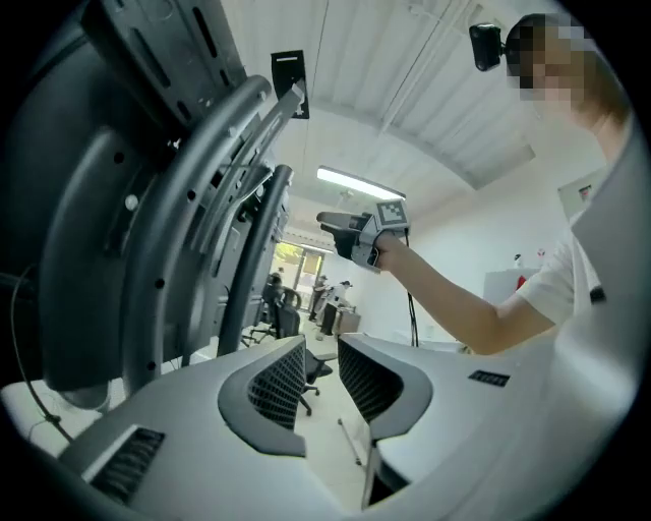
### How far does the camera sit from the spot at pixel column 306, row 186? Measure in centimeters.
291.6

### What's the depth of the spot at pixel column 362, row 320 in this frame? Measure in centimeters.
377.6

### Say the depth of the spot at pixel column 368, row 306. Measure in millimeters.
3698

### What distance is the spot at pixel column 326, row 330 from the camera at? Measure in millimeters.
3801

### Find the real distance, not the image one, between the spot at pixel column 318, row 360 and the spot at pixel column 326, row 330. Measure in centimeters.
284.1

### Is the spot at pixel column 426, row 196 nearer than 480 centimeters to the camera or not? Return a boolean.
true

